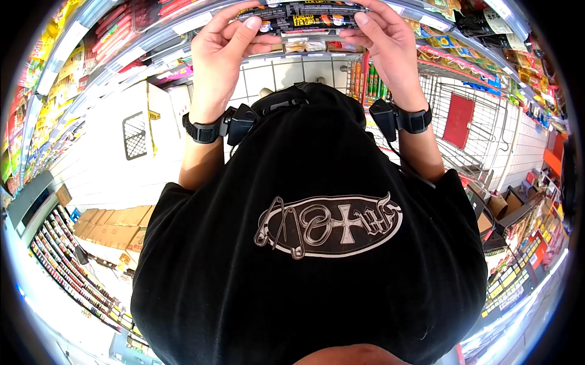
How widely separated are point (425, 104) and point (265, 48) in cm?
22.2

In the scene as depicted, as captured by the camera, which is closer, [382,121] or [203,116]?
[203,116]

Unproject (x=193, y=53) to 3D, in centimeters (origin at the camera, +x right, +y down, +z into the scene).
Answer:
(-10.6, -14.3, 15.4)

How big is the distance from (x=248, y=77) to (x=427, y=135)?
4.127 feet

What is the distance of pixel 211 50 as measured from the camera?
15.6cm

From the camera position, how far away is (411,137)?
0.774 feet

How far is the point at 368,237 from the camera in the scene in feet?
0.499

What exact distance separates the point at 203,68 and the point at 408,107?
0.866 feet

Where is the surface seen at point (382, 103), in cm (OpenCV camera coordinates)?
(13.5, -11.4, 23.3)

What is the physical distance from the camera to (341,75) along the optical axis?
3.687 ft

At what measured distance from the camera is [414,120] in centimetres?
21.0

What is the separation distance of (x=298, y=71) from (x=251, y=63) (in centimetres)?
32.0

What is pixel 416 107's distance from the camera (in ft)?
0.656

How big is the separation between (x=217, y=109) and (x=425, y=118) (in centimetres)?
28.4

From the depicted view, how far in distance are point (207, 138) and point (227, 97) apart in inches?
2.42

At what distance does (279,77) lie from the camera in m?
1.160

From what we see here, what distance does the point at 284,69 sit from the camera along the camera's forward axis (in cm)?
113.7

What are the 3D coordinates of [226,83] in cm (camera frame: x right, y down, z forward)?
(-6.9, -10.9, 18.1)

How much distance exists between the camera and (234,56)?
160 mm
